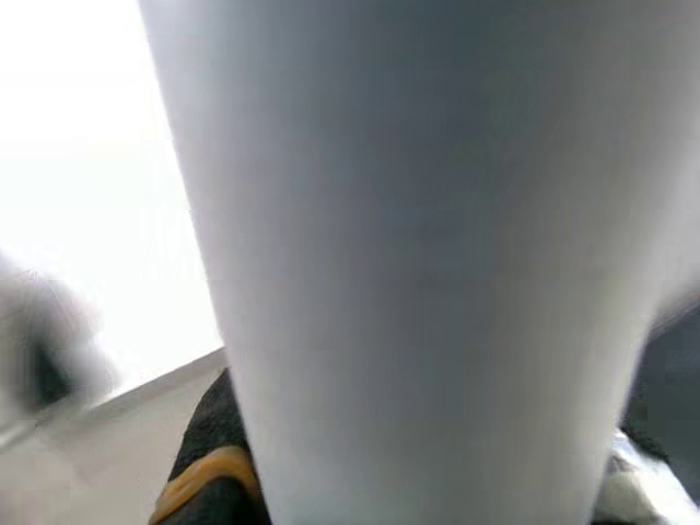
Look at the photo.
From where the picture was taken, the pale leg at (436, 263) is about 5.2 centimeters away.
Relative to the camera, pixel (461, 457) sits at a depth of 6.2 centimeters.
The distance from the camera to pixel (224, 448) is 6.7 centimeters.
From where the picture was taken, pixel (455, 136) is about 4.9 centimeters away.
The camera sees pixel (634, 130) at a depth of 6.1 centimeters.
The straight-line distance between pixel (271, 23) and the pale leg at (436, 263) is 3.6 centimeters.
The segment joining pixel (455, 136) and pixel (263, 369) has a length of 4.3 centimeters.
